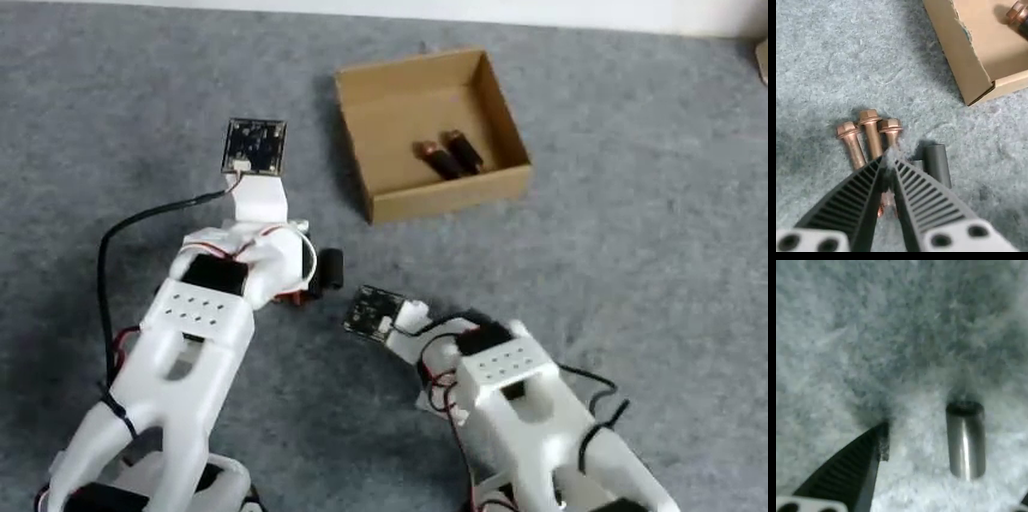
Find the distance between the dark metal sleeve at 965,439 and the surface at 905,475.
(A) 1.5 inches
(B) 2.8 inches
A
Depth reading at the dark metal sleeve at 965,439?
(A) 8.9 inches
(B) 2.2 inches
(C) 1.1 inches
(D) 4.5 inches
D
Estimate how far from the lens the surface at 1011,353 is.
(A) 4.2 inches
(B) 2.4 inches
A
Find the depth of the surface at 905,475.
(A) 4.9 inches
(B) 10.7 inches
A
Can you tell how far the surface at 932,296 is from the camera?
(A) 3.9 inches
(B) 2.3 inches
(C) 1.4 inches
A
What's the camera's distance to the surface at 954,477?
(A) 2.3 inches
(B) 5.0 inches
B
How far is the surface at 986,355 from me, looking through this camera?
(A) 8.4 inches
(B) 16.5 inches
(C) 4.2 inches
C
